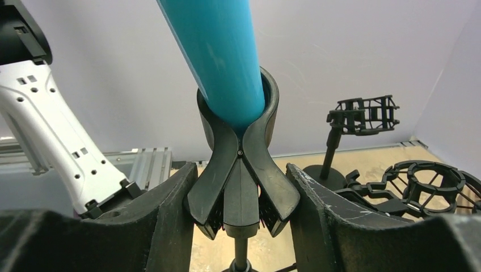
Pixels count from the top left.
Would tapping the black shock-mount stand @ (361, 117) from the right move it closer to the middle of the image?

yes

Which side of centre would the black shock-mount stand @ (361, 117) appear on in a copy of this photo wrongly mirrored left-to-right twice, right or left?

right

